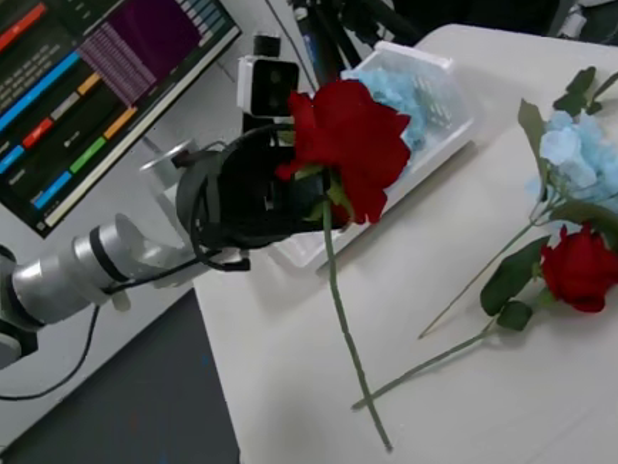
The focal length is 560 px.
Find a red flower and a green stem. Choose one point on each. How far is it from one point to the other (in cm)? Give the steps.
Red flower: at (581, 271), depth ≈ 50.1 cm
Green stem: at (529, 227), depth ≈ 63.0 cm
Difference in the image plane ≈ 5.9 cm
Depth difference = 63.0 - 50.1 = 12.9 cm
Distance = √(difference in the image plane² + depth difference²) = √(5.9² + 12.9²) = 14.2 cm
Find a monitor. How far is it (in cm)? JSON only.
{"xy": [94, 23], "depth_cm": 185.0}
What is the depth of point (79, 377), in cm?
284.7
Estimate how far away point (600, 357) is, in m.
0.49
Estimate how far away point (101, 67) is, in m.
1.89
